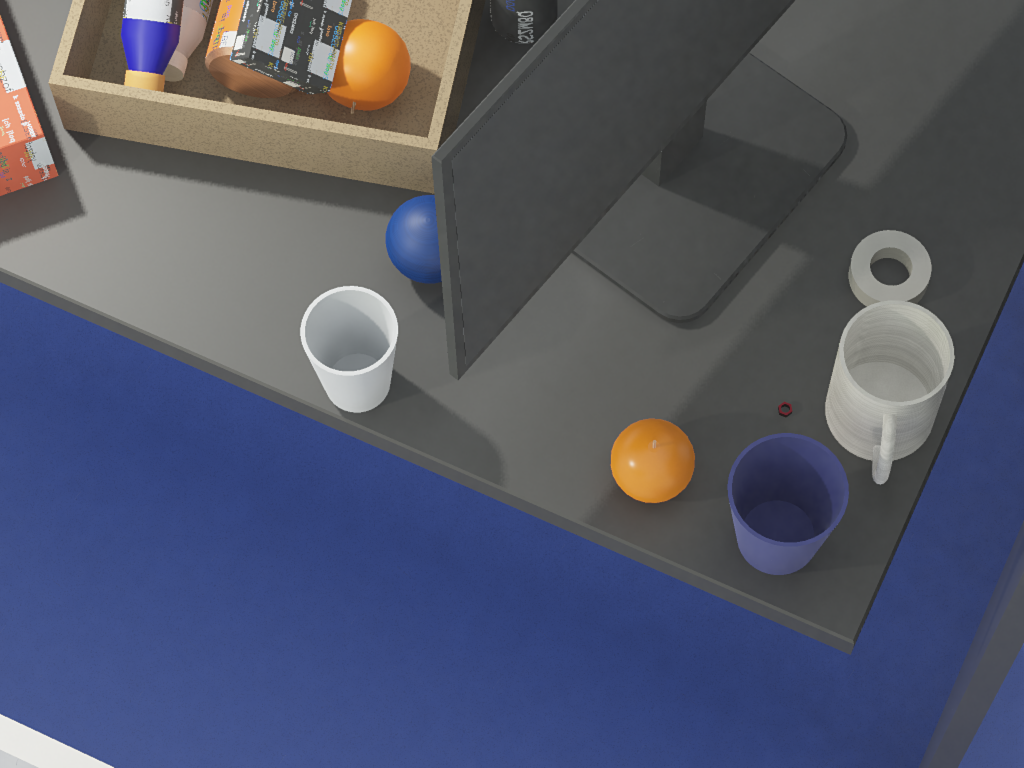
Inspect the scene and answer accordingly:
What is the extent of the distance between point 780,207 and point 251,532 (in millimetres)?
859

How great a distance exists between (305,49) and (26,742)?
60.2 centimetres

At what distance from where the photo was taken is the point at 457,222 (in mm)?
1780

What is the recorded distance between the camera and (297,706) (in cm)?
275.0

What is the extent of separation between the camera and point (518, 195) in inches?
72.83

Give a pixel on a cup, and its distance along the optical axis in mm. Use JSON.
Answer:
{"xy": [351, 345], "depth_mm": 2108}

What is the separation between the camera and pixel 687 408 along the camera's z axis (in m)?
2.104

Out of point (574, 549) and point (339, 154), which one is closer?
point (339, 154)

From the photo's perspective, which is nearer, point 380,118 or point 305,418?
point 380,118

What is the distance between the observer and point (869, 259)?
83.78 inches

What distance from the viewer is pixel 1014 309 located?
2.901 m

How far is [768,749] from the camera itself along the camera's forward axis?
2.728 metres

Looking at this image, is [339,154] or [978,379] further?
[978,379]

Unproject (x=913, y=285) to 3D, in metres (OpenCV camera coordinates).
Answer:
(0.302, -0.074, 2.119)

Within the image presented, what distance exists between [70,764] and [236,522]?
105.0 centimetres

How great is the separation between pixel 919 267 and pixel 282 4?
517 millimetres

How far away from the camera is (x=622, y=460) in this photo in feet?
6.688

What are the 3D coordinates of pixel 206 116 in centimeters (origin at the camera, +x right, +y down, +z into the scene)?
(-23.1, -20.2, 212.9)

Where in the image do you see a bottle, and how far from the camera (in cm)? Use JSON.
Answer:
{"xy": [150, 40], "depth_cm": 214.0}
